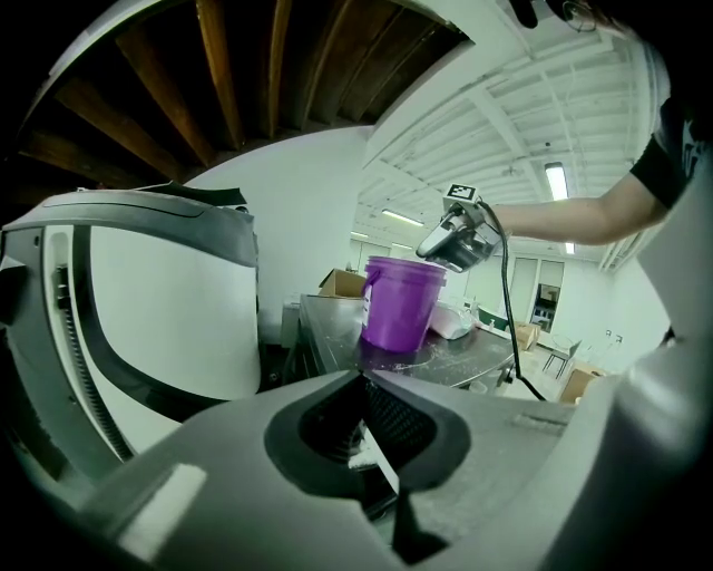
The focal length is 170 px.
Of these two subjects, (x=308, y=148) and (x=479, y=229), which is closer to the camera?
(x=479, y=229)

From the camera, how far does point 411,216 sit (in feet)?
13.177

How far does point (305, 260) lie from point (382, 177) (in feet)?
6.357

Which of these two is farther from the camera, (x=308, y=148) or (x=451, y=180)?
(x=451, y=180)

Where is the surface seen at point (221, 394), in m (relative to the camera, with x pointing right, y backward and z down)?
(-0.251, -0.227, 0.198)

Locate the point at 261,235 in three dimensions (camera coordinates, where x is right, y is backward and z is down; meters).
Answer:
(-0.802, -1.258, -0.423)

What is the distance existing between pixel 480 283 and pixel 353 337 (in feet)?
21.577

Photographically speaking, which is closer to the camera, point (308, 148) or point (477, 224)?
point (477, 224)

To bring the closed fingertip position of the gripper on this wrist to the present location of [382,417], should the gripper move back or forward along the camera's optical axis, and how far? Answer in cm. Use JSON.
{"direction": "back", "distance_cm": 3.0}

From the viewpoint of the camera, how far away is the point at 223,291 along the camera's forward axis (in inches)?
9.44

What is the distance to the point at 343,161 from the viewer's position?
1416mm

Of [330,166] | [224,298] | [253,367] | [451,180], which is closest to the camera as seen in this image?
[224,298]

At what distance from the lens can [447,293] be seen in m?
6.227

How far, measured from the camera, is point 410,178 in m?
2.431

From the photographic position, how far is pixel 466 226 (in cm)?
26.5

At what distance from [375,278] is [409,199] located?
348.6cm

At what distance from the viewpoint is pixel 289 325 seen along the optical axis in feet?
3.600

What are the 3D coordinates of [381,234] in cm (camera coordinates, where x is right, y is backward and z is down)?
(75.6, -514.8, -163.9)

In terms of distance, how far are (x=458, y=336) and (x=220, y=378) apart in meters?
0.540

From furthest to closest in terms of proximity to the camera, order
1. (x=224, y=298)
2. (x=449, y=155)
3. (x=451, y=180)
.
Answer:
1. (x=451, y=180)
2. (x=449, y=155)
3. (x=224, y=298)

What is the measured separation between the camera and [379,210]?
3912mm

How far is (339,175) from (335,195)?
0.674ft

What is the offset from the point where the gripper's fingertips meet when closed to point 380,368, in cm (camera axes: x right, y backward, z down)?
(2.6, -12.4, 6.8)

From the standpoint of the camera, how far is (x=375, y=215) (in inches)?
166.53

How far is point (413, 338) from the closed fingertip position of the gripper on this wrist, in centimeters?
21.8

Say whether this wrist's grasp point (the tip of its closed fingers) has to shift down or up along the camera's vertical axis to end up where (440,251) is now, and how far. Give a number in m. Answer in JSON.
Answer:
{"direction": "up", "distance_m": 0.121}

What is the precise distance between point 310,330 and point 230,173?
1.493m
